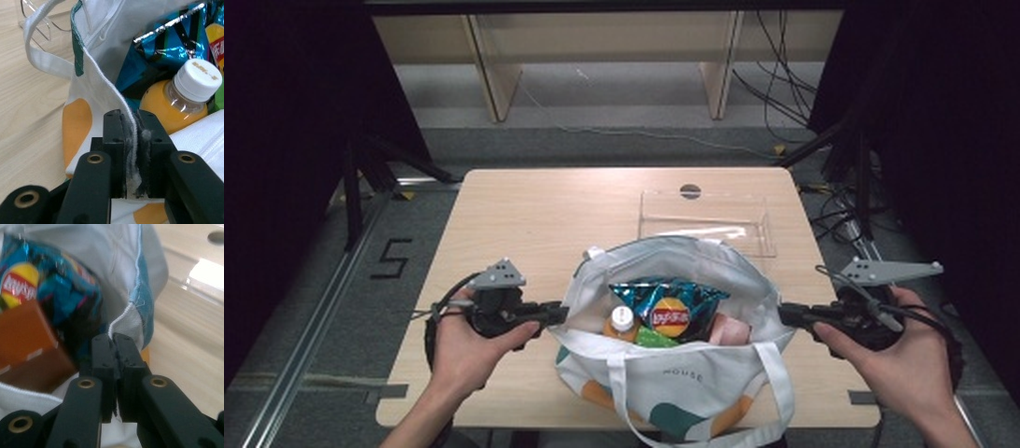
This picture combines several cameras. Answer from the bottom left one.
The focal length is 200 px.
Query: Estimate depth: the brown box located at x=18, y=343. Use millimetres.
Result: ~160 mm
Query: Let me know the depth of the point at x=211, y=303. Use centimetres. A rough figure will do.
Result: ~37 cm
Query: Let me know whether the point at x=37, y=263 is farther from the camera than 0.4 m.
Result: No
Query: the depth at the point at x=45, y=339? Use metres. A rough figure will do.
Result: ~0.16 m
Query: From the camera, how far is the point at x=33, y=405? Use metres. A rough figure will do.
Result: ~0.10 m
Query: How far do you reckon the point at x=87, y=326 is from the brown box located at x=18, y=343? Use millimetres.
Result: ~72 mm
